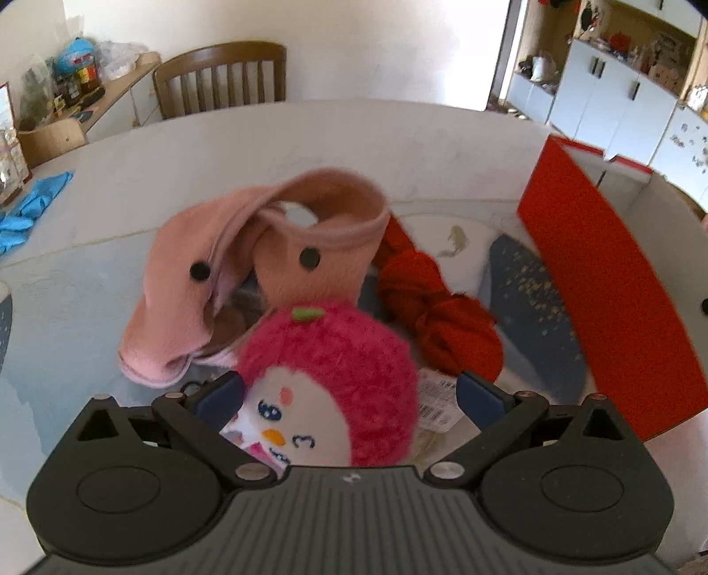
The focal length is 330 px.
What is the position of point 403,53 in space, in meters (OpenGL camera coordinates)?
(0.198, 0.892, -0.986)

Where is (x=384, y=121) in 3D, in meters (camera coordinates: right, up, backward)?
(0.053, 0.266, -0.463)

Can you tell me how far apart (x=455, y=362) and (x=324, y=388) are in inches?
3.90

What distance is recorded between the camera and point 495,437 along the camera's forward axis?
0.069 meters

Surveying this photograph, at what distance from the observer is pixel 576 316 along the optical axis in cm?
25.1

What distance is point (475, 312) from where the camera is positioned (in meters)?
0.206

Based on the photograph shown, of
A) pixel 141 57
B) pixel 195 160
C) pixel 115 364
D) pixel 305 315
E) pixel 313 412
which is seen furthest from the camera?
pixel 141 57

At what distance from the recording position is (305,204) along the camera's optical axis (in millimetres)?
198

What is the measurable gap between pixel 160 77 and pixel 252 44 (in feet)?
1.071

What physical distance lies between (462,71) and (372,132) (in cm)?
100.0

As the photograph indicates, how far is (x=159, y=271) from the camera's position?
0.182m

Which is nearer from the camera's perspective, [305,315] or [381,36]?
[305,315]

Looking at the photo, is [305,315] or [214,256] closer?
[305,315]

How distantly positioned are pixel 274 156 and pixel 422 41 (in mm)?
1015

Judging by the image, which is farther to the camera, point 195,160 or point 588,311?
point 195,160

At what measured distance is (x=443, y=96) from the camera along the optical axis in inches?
45.23

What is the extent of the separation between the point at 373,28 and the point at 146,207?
1.057m

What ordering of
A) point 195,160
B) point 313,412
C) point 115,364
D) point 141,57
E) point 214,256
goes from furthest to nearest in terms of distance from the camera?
point 141,57, point 195,160, point 115,364, point 214,256, point 313,412

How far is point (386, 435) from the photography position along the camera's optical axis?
13.4 centimetres

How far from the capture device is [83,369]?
0.207m

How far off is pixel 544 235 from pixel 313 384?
0.945 ft

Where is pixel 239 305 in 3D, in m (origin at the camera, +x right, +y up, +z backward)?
(-0.082, -0.010, -0.234)

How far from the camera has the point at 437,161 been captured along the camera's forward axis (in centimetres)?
40.1
